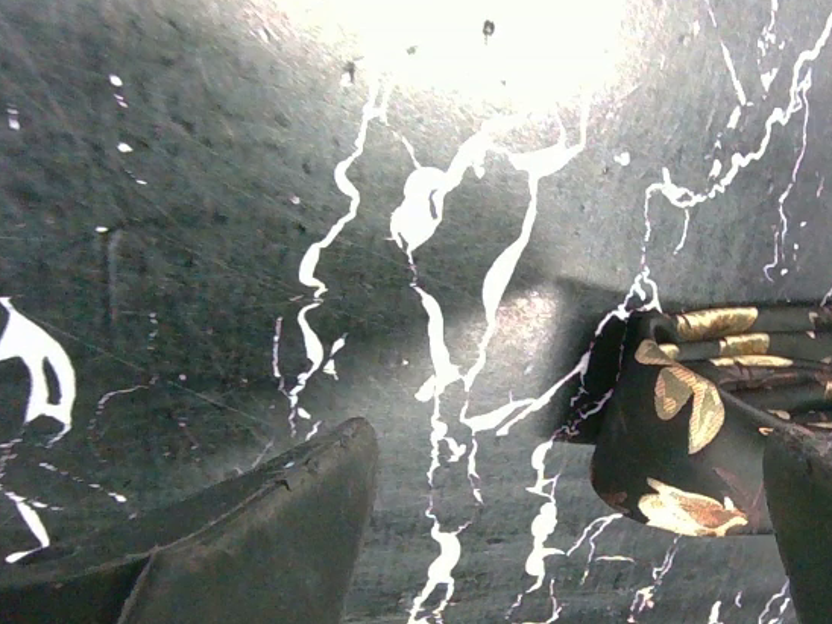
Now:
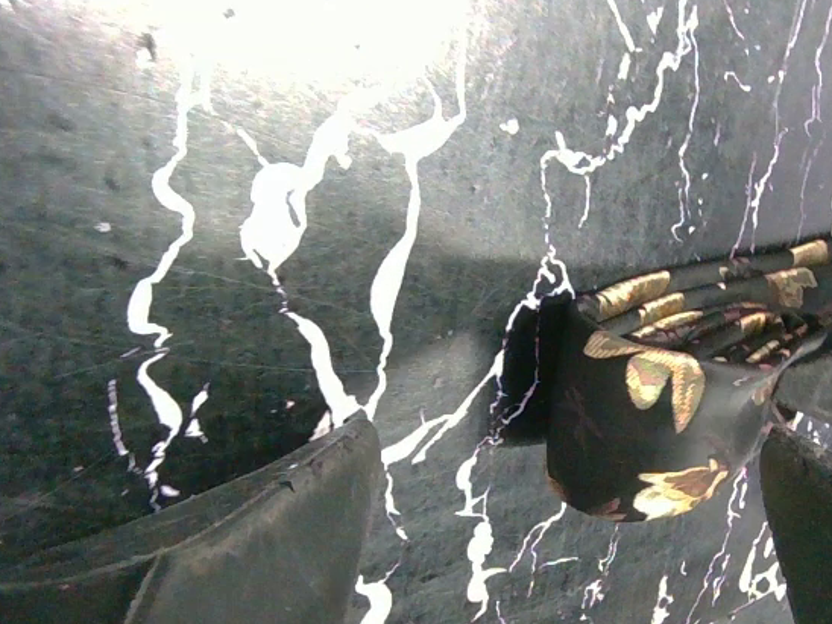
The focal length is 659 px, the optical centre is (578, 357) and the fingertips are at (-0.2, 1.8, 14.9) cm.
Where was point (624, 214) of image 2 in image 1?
[719, 248]
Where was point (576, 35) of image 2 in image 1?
[691, 87]
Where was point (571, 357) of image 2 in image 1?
[628, 362]
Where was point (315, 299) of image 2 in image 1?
[438, 280]
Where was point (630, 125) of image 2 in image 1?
[734, 169]
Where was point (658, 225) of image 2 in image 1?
[750, 263]
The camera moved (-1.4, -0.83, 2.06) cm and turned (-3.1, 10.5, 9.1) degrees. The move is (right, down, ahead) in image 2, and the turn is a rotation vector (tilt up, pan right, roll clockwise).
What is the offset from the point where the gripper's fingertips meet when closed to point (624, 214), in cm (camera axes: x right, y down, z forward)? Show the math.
In image 1: (719, 248)
Lens distortion: small
With the camera's turn undone = (719, 248) rotated by (3.1, -10.5, -9.1) degrees = (576, 202)
Shift in x = 576 − 624 = -48 px
Pixels from centre = 576 − 578 = -2 px
Depth = (focal length × move right − pixels from centre × move ahead) / shift = (659 × (-1.4) − (-2) × 2.06) / (-48) = (-922.6 − (-4.12)) / (-48) = -918.48 / (-48) = 19.1 cm
Right of the camera = (x − centre x) × depth / focal length = (624 − 578) × 19.1 / 659 = 1.3 cm
Down from the camera = (y − centre y) × depth / focal length = (214 − 357) × 19.1 / 659 = -4.1 cm
Offset = (right, down, depth) − fingertips = (1.3, -4.1, 19.1) − (-0.2, 1.8, 14.9) = (1.5, -5.9, 4.2) cm
Between the fingers? no
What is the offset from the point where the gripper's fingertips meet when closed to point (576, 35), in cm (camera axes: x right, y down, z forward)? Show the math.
In image 1: (691, 87)
Lens distortion: small
With the camera's turn undone = (691, 87) rotated by (3.1, -10.5, -9.1) degrees = (523, 42)
Shift in x = 523 − 576 = -53 px
Pixels from centre = 523 − 578 = -55 px
Depth = (focal length × move right − pixels from centre × move ahead) / shift = (659 × (-1.4) − (-55) × 2.06) / (-53) = (-922.6 − (-113.3)) / (-53) = -809.3 / (-53) = 15.3 cm
Right of the camera = (x − centre x) × depth / focal length = (576 − 578) × 15.3 / 659 = 0.0 cm
Down from the camera = (y − centre y) × depth / focal length = (35 − 357) × 15.3 / 659 = -7.5 cm
Offset = (right, down, depth) − fingertips = (0.0, -7.5, 15.3) − (-0.2, 1.8, 14.9) = (0.2, -9.3, 0.4) cm
Between the fingers? no
